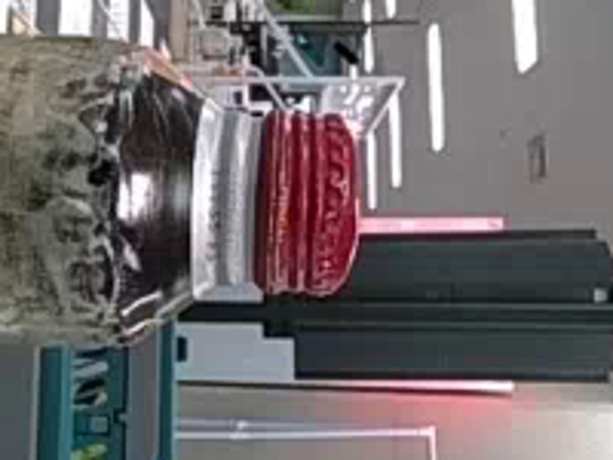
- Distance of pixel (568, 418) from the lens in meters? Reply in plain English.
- The depth of pixel (568, 418) is 2.26 metres.
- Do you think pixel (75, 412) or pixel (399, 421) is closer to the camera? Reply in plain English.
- Comparing pixel (75, 412) and pixel (399, 421), the smaller distance from the camera belongs to pixel (75, 412).
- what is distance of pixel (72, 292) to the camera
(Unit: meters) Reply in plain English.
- The z-distance from the camera to pixel (72, 292) is 0.12 metres.
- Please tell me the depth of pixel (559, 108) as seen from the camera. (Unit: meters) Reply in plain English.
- The distance from the camera to pixel (559, 108) is 4.04 metres.
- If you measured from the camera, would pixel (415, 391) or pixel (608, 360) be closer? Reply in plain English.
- The nearer to the camera, of pixel (415, 391) and pixel (608, 360), is pixel (608, 360).
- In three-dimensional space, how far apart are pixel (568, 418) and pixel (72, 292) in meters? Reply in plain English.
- The distance separating pixel (568, 418) and pixel (72, 292) is roughly 2.37 metres.
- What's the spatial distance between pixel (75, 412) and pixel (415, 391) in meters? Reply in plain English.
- Between pixel (75, 412) and pixel (415, 391), the distance is 1.83 metres.
